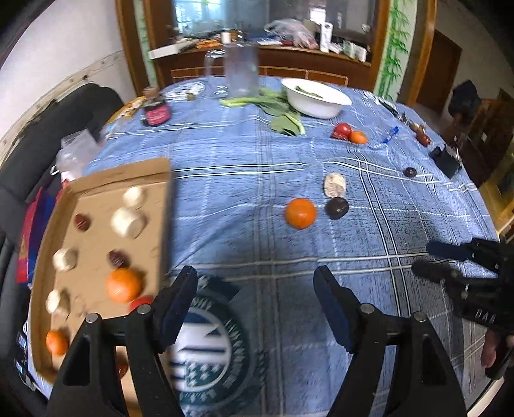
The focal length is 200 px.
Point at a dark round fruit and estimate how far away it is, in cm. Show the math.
Pixel: (336, 208)
Endpoints: (329, 199), (344, 215)
Apparent span = √((344 - 329)² + (215 - 199)²) = 22 px
Real span ≈ 2.5 cm
Distance = focal length × real span / apparent span = 200 × 2.5 / 22 = 22.7 cm
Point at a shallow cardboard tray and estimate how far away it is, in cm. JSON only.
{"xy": [96, 179], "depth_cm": 22.2}
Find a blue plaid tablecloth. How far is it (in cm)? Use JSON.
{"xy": [244, 179], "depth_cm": 25.9}
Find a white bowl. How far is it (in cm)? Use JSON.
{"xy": [316, 103], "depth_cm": 31.1}
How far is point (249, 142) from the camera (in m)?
0.30
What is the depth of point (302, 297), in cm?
17.1
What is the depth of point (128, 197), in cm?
21.7
